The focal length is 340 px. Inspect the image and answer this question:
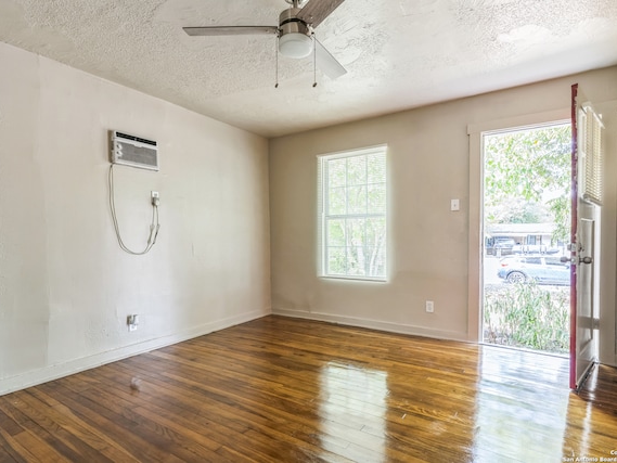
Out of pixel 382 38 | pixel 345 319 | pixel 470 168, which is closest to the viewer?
pixel 382 38

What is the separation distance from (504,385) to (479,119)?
2.43 m

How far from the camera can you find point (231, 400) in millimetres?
2270

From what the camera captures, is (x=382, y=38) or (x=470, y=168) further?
(x=470, y=168)

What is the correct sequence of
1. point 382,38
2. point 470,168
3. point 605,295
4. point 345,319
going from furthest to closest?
point 345,319, point 470,168, point 605,295, point 382,38

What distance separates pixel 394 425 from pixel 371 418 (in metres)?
0.14

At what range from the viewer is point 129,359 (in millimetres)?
3102

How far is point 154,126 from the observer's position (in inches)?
135

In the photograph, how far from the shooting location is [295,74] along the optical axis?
9.47ft

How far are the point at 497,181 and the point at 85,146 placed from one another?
392 cm

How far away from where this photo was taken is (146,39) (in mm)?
2383

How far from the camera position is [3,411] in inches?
85.3

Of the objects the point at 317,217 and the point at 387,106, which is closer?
the point at 387,106

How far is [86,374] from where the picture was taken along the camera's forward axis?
2.74 meters

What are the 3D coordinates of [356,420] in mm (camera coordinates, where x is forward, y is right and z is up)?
(2001, 280, -1107)

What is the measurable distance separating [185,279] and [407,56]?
9.94 ft

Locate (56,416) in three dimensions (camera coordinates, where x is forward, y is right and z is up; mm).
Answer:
(2090, -1540, -1135)

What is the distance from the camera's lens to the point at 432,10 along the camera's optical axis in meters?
2.08

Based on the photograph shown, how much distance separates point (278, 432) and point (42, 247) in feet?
7.39

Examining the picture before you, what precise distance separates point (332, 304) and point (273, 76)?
2.75m

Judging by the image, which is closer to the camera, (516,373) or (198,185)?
(516,373)

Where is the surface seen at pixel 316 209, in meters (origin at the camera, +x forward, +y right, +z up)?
(4.49, 0.10, 0.28)

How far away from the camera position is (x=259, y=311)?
15.5 feet
